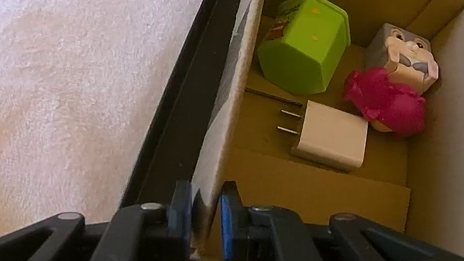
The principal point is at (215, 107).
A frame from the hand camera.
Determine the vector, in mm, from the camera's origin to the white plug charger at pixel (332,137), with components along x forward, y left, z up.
(223, -75, -21)
